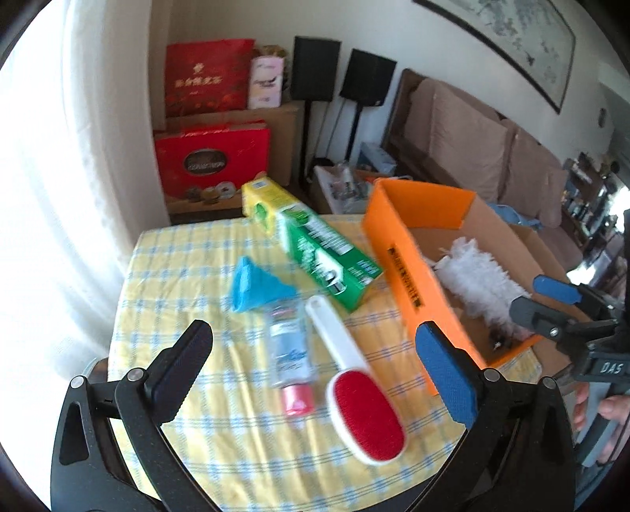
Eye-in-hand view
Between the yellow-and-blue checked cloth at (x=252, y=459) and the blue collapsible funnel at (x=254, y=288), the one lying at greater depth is the blue collapsible funnel.
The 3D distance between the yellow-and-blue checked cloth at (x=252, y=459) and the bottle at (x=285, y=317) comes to 15 centimeters.
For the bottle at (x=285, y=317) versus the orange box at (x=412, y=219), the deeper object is the orange box.
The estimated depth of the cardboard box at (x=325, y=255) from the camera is 27 centimeters.
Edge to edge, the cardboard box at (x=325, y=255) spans 7 centimeters.
